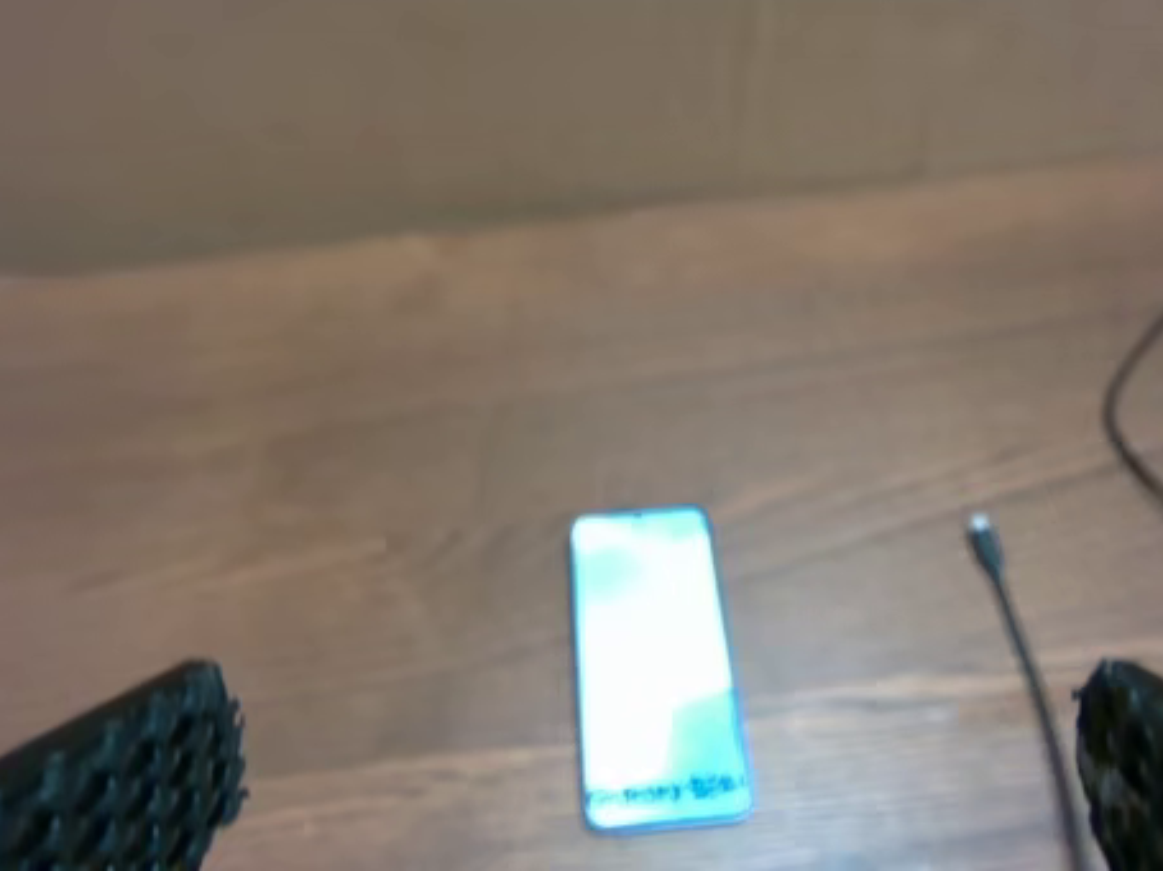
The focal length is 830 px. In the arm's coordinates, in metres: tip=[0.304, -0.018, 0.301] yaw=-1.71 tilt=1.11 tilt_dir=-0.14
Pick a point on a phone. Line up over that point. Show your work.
Phone: at (663, 729)
Where the gripper would land: below the picture
Offset right in the picture ~ 0.018 m
Offset up in the picture ~ 0.087 m
Picture right, in the arm's axes = (cos(yaw), sin(yaw)) = (cos(-1.71), sin(-1.71)) = (-0.139, -0.990)
Picture up, in the arm's axes = (-sin(yaw), cos(yaw)) = (0.990, -0.139)
Move = offset right * picture right + offset up * picture up = 0.018 * (-0.139, -0.990) + 0.087 * (0.990, -0.139) = (0.084, -0.030) m
Target = tip + move = (0.304, -0.018) + (0.084, -0.030) = (0.388, -0.048) m
Length of the move = sqrt(0.084**2 + (-0.030)**2) = 0.089 m
Lined up before moving (within 0.02 m)? 0.089 >= 0.02, so no
